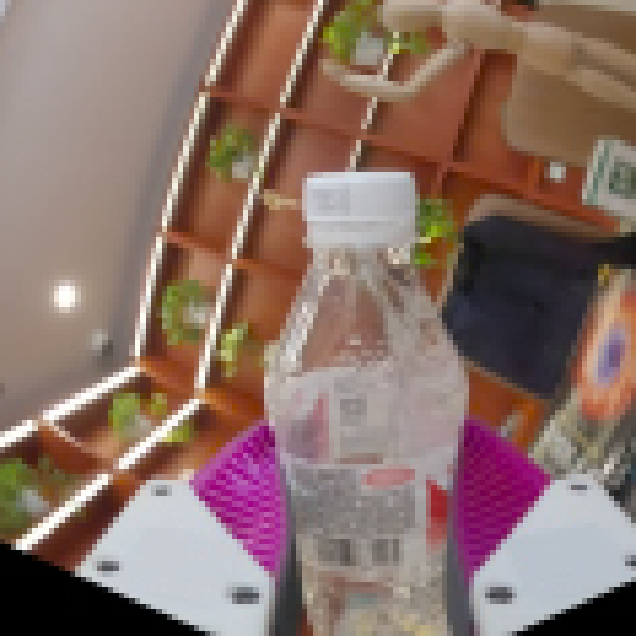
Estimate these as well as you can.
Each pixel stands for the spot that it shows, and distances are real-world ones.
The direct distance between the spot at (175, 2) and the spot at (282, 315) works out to 5.6ft.
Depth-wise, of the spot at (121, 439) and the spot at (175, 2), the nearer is the spot at (175, 2).
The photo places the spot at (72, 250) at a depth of 6.6ft.
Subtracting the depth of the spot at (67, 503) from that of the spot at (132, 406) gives 2.5ft.
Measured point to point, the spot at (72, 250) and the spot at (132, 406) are 2.8ft apart.
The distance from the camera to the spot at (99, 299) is 7.8ft.
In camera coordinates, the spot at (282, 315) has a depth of 8.4ft.
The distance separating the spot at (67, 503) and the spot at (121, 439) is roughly 2.6ft.
